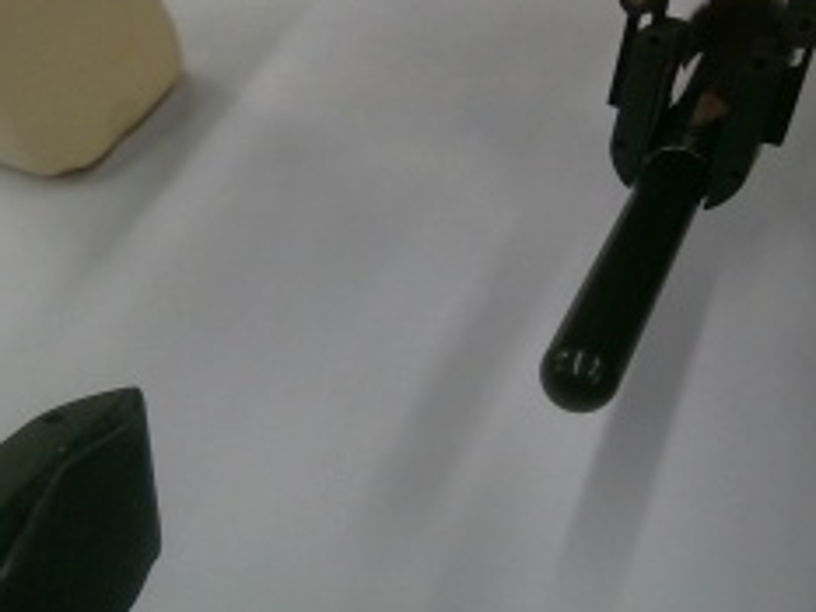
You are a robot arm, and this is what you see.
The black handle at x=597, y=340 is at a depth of 154 mm.
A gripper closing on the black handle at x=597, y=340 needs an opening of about 15 mm.
